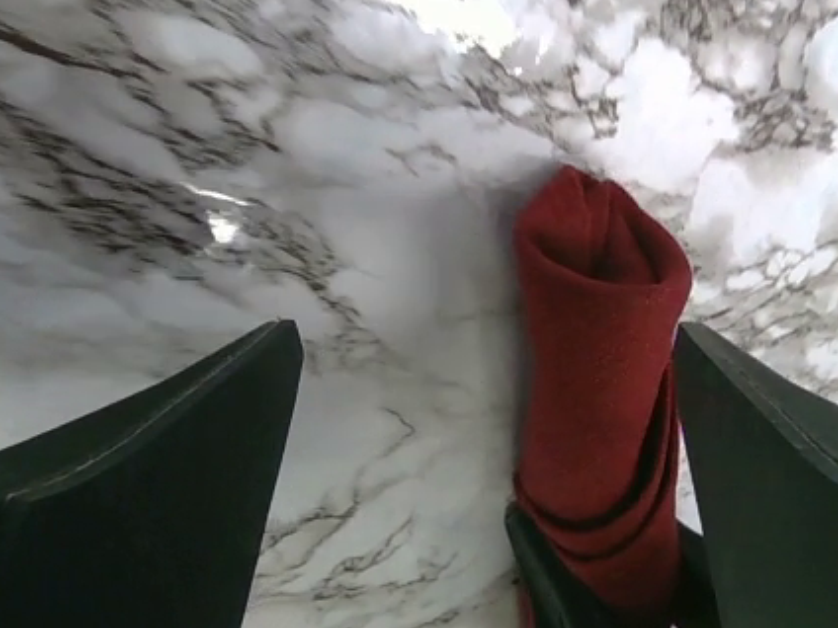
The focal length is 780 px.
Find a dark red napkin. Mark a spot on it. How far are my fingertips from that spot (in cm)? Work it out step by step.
Where the fingertips would meet: pixel (483, 340), depth ≈ 14.9 cm
Dark red napkin: pixel (619, 392), depth ≈ 19.4 cm
Ahead = object depth - fingertip depth = 19.4 - 14.9 = 4.5 cm
Right of the fingertips ≈ 3.2 cm
Down from the fingertips ≈ 1.9 cm
Straight-line distance = √(ahead² + right² + down²) = √(4.5² + 3.2² + 1.9²) = 5.8 cm
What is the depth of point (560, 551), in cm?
23.3
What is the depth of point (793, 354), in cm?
35.5
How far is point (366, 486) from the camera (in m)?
0.22
